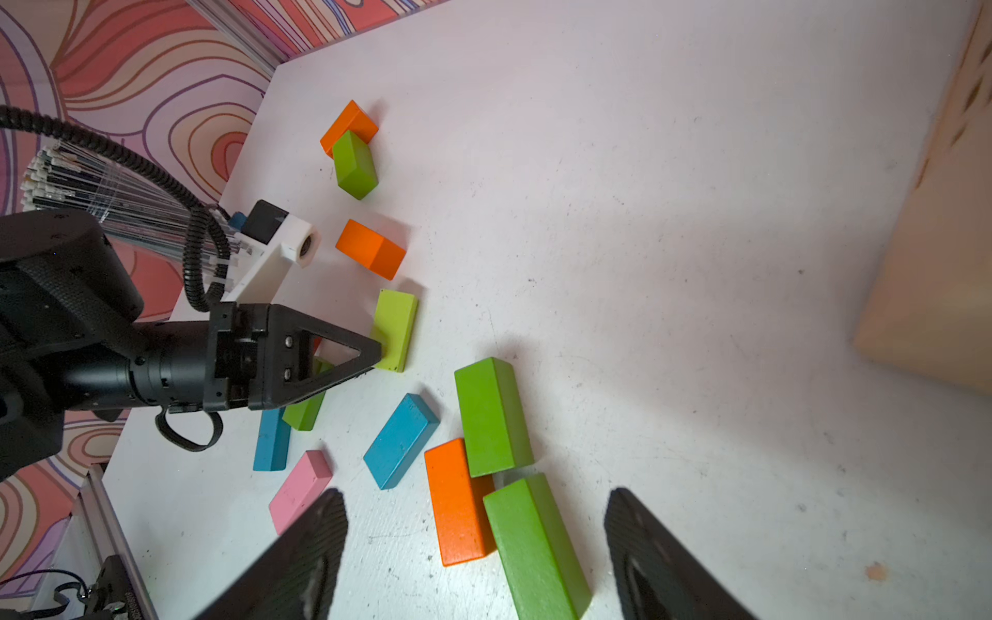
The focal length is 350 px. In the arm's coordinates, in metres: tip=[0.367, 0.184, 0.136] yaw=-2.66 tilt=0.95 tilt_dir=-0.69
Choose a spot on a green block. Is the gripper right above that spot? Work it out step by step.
Green block: pixel (497, 440)
Going straight down, the gripper lands at: (585, 483)
Gap right in the image ≈ -0.041 m
Gap up in the image ≈ 0.021 m
Image right, in the arm's axes = (cos(yaw), sin(yaw)) = (cos(-2.66), sin(-2.66)) = (-0.886, -0.463)
Image up, in the arm's axes = (-sin(yaw), cos(yaw)) = (0.463, -0.886)
Move = gap right × image right + gap up × image up = -0.041 × (-0.886, -0.463) + 0.021 × (0.463, -0.886) = (0.046, 0.000) m
New position = tip + move = (0.367, 0.184) + (0.046, 0.000) = (0.413, 0.184) m
Length of the move = √(0.046² + 0.000²) = 0.046 m
Lined up (within 0.02 m)? 0.046 ≥ 0.02, so no
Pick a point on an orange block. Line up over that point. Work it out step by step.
Orange block: pixel (466, 541)
Going straight down, the gripper lands at: (585, 483)
Gap right in the image ≈ -0.062 m
Gap up in the image ≈ -0.028 m
Image right, in the arm's axes = (cos(yaw), sin(yaw)) = (cos(-2.66), sin(-2.66)) = (-0.886, -0.463)
Image up, in the arm's axes = (-sin(yaw), cos(yaw)) = (0.463, -0.886)
Move = gap right × image right + gap up × image up = -0.062 × (-0.886, -0.463) + (-0.028) × (0.463, -0.886) = (0.042, 0.054) m
New position = tip + move = (0.367, 0.184) + (0.042, 0.054) = (0.409, 0.238) m
Length of the move = √(0.042² + 0.054²) = 0.068 m
Lined up to begin with (within 0.02 m)? 0.068 ≥ 0.02, so no
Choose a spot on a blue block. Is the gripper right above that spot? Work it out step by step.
Blue block: pixel (411, 424)
Going straight down, the gripper lands at: (585, 483)
Gap right in the image ≈ -0.118 m
Gap up in the image ≈ 0.033 m
Image right, in the arm's axes = (cos(yaw), sin(yaw)) = (cos(-2.66), sin(-2.66)) = (-0.886, -0.463)
Image up, in the arm's axes = (-sin(yaw), cos(yaw)) = (0.463, -0.886)
Move = gap right × image right + gap up × image up = -0.118 × (-0.886, -0.463) + 0.033 × (0.463, -0.886) = (0.120, 0.025) m
New position = tip + move = (0.367, 0.184) + (0.120, 0.025) = (0.487, 0.209) m
Length of the move = √(0.120² + 0.025²) = 0.123 m
Lined up (within 0.02 m)? 0.123 ≥ 0.02, so no
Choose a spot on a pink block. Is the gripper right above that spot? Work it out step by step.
Pink block: pixel (308, 479)
Going straight down, the gripper lands at: (585, 483)
Gap right in the image ≈ -0.224 m
Gap up in the image ≈ -0.004 m
Image right, in the arm's axes = (cos(yaw), sin(yaw)) = (cos(-2.66), sin(-2.66)) = (-0.886, -0.463)
Image up, in the arm's axes = (-sin(yaw), cos(yaw)) = (0.463, -0.886)
Move = gap right × image right + gap up × image up = -0.224 × (-0.886, -0.463) + (-0.004) × (0.463, -0.886) = (0.197, 0.107) m
New position = tip + move = (0.367, 0.184) + (0.197, 0.107) = (0.564, 0.291) m
Length of the move = √(0.197² + 0.107²) = 0.224 m
Lined up (within 0.02 m)? 0.224 ≥ 0.02, so no
